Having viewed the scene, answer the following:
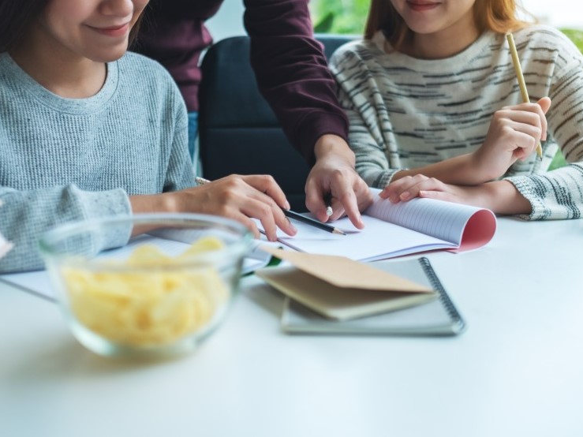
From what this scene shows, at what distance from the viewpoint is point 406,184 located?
40.0 inches

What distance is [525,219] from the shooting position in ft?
3.40

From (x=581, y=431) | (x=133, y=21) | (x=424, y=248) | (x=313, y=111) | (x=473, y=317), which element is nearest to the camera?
(x=581, y=431)

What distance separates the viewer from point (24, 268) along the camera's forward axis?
0.72 meters

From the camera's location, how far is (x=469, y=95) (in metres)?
1.42

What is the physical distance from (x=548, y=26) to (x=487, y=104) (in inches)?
9.5

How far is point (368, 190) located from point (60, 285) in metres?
0.66

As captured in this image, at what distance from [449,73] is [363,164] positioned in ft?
1.02

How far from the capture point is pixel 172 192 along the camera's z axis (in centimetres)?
91

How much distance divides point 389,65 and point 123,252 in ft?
3.09

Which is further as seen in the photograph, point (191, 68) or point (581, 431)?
point (191, 68)

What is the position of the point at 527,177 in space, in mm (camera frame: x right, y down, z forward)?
(410, -72, 1098)

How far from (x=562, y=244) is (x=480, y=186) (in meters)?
0.25

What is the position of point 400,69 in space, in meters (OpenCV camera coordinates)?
(0.25, -0.35, 1.48)

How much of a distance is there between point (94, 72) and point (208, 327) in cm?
76

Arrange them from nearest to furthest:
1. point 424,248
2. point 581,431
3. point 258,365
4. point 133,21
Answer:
point 581,431, point 258,365, point 424,248, point 133,21

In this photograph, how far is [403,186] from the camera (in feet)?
3.33

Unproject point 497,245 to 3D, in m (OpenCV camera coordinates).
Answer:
(0.28, 0.04, 0.87)

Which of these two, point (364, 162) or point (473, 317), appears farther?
point (364, 162)

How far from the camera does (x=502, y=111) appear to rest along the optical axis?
1117 millimetres

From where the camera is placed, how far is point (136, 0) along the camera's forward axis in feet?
3.26

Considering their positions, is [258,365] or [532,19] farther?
[532,19]

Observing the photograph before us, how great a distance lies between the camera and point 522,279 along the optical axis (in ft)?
2.37
